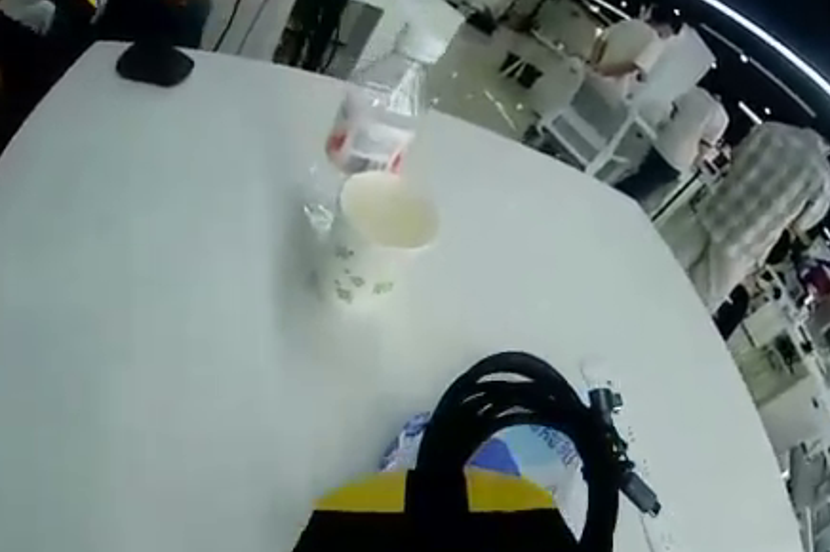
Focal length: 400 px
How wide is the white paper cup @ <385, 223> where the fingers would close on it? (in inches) 2.1 inches
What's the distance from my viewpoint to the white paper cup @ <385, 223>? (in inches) 9.4 inches
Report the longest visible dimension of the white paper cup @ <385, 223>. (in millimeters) 91 millimeters
